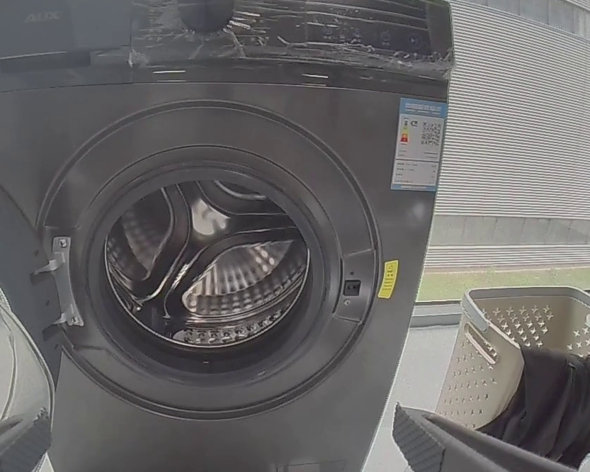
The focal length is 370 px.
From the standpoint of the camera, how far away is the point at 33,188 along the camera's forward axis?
0.36 meters

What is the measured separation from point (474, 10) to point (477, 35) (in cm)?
7.7

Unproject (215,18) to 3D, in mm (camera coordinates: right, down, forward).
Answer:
(-75, -227, 342)

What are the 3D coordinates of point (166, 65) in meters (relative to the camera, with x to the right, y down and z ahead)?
(-0.130, -0.182, 0.349)

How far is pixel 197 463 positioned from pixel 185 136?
1.757 feet

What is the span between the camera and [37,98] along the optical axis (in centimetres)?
33.0

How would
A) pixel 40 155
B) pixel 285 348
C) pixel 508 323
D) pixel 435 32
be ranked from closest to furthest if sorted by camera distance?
pixel 40 155
pixel 435 32
pixel 285 348
pixel 508 323

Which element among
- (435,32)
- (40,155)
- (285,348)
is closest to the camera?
(40,155)

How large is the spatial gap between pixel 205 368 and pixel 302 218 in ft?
0.87

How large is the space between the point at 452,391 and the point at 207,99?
77.7 cm

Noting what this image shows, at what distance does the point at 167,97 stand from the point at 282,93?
12.6 centimetres

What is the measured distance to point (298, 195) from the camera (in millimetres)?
439

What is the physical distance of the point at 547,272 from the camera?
57.72 inches

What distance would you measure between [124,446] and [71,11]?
643 millimetres

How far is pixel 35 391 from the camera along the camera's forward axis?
28.5 centimetres

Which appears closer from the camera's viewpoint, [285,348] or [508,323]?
[285,348]

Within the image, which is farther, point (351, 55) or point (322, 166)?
point (322, 166)

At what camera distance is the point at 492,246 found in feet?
4.43

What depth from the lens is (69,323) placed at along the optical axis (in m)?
0.43

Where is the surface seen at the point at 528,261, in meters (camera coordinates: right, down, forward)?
(0.956, 0.105, 1.419)

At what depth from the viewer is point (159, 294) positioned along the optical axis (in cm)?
51.3

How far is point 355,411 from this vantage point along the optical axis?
0.57 m

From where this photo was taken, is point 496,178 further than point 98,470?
Yes
